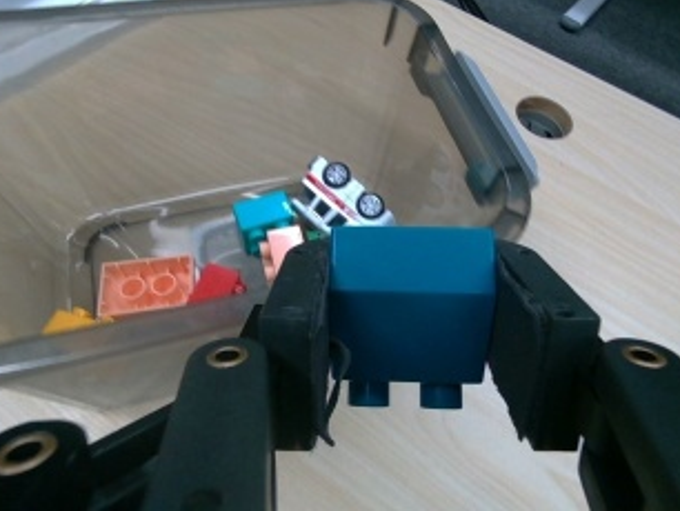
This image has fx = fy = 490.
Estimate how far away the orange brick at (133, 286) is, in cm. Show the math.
Actual span ~ 4.9 cm
Endpoints: (98, 290), (194, 281)
Span in pixels = sqrt((194 - 98)**2 + (290 - 281)**2) = 96 px
Distance = focal length * actual span / span in pixels = 490 * 4.9 / 96 = 25.0 cm
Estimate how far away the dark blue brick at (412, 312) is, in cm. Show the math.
Actual span ~ 3.1 cm
Endpoints: (412, 227), (412, 381)
Span in pixels = 381 - 227 = 154 px
Distance = focal length * actual span / span in pixels = 490 * 3.1 / 154 = 9.9 cm
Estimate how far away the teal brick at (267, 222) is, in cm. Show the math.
Actual span ~ 3.3 cm
Endpoints: (238, 230), (294, 215)
Span in pixels = sqrt((294 - 238)**2 + (230 - 215)**2) = 58 px
Distance = focal length * actual span / span in pixels = 490 * 3.3 / 58 = 27.9 cm
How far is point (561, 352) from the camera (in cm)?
7.3
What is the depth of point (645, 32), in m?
1.629
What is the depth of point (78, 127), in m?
0.259
